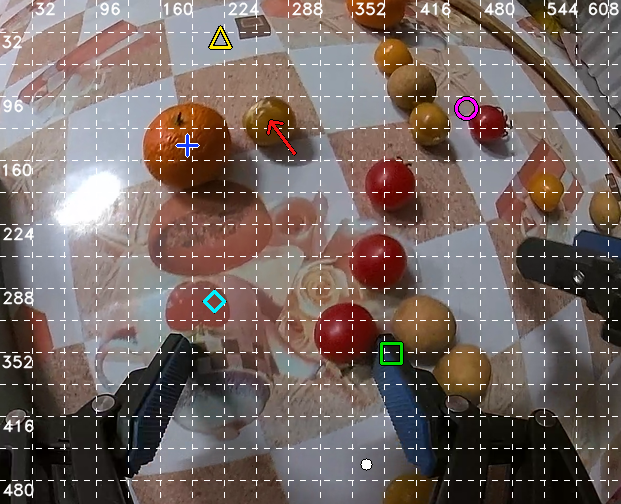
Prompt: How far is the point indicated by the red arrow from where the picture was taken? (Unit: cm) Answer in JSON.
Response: {"answer_cm": 13}

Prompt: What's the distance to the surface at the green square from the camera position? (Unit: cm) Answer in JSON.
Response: {"answer_cm": 10}

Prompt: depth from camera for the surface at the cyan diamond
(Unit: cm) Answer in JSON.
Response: {"answer_cm": 12}

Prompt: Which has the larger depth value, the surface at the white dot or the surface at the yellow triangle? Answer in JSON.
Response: {"answer": "surface at the yellow triangle"}

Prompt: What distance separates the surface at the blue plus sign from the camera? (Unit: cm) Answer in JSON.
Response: {"answer_cm": 11}

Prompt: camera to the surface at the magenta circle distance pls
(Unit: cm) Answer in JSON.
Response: {"answer_cm": 17}

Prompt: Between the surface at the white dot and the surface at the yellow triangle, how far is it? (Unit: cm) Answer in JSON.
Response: {"answer_cm": 24}

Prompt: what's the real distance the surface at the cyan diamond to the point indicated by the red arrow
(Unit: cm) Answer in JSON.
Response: {"answer_cm": 8}

